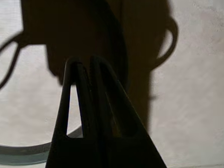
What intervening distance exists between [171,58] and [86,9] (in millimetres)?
118

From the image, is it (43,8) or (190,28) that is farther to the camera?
(190,28)

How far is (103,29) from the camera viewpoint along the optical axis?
0.875 ft

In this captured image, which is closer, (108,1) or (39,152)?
(108,1)

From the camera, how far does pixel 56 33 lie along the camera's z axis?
258 mm

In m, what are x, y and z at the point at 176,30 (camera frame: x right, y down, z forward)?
(0.071, -0.060, 0.285)

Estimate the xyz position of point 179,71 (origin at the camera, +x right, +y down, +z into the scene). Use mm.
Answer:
(80, -16, 311)

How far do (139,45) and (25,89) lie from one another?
0.145 metres

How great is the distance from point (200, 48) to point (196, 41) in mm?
10

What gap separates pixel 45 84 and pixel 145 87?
0.408ft

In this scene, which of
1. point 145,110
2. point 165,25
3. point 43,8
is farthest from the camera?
point 145,110

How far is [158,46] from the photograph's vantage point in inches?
11.41

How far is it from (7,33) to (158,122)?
0.738ft

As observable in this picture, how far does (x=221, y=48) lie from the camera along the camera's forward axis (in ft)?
1.008

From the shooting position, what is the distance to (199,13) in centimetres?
28.2

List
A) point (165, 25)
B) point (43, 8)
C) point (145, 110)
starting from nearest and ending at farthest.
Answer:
point (43, 8) → point (165, 25) → point (145, 110)

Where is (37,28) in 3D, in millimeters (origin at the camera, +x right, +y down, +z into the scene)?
(-81, -60, 252)

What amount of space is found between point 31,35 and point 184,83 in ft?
0.641

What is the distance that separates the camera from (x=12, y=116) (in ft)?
0.973

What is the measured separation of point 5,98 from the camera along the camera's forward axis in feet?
0.928

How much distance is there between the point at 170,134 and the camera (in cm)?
35.7

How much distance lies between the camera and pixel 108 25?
0.265 metres

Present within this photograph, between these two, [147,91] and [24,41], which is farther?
[147,91]
